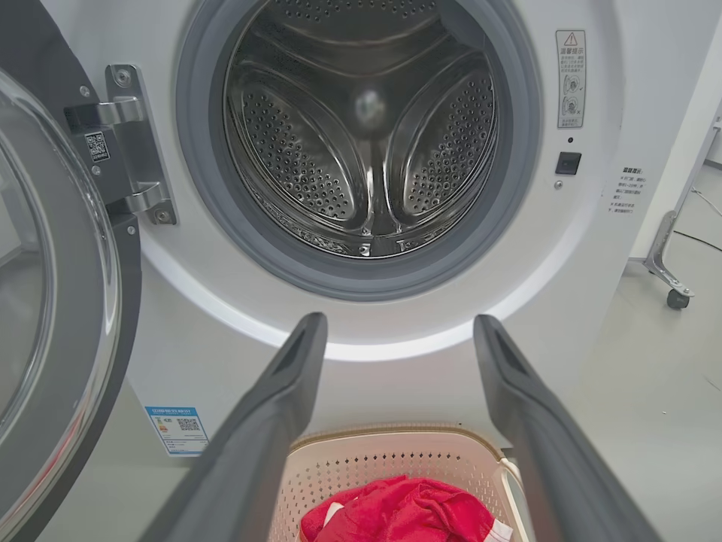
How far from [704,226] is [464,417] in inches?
63.45

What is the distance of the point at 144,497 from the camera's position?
1.649 ft

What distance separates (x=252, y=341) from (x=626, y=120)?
0.413m

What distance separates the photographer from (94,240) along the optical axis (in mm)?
202

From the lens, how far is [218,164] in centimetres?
33.4

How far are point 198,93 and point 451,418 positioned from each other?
0.455m

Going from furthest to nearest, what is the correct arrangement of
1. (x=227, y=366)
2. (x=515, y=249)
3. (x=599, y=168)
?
(x=227, y=366), (x=515, y=249), (x=599, y=168)

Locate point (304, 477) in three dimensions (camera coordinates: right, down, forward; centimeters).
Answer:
(-6.4, 23.8, 43.0)

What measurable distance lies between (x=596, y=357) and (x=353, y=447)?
1.879ft

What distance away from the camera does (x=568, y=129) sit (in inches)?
11.67

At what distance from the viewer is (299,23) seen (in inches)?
12.05

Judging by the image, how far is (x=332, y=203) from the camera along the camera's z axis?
1.335ft

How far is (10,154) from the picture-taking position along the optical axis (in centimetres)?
20.0

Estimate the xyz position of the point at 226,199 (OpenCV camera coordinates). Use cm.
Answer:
(-12.1, -6.4, 34.6)

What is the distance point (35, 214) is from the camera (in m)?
0.226

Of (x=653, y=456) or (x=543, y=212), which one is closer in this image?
(x=543, y=212)

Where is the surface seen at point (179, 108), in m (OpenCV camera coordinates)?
(-0.145, -0.130, 0.305)

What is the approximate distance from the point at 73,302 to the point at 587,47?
1.321ft

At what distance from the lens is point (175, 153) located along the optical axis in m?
0.327

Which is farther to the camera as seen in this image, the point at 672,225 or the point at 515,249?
the point at 672,225

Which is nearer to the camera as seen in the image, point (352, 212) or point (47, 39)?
point (47, 39)

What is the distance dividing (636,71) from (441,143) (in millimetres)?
173

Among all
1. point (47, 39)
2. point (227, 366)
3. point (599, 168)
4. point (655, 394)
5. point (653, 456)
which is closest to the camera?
point (47, 39)
